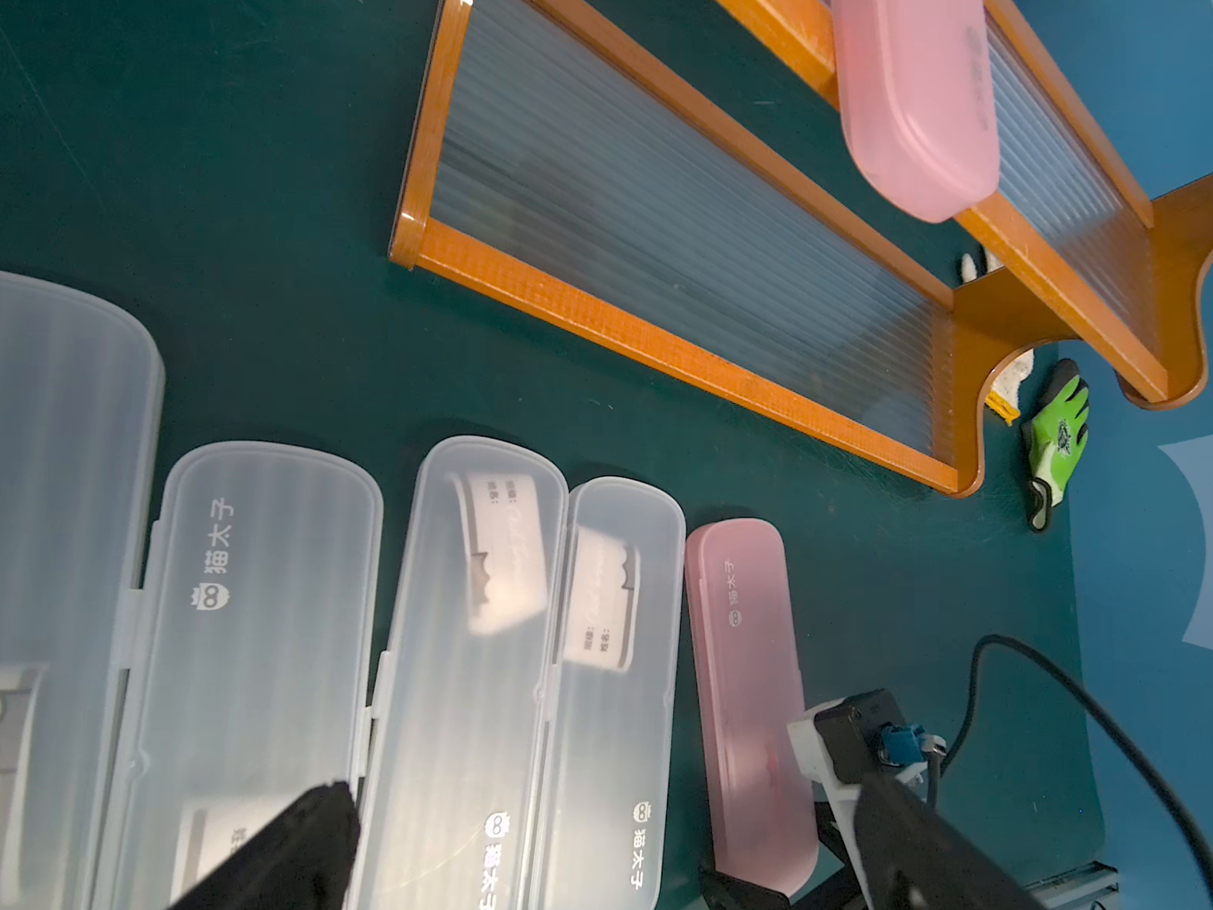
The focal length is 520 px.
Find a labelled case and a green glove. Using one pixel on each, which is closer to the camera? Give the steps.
Labelled case: pixel (604, 782), depth ≈ 25.8 cm
Green glove: pixel (1058, 428), depth ≈ 56.6 cm
Depths: 25.8 < 56.6
Closer to the camera: labelled case
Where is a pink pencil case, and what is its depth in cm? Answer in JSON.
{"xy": [749, 676], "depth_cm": 31.7}
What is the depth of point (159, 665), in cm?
17.9
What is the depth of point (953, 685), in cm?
45.1
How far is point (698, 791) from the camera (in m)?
0.304
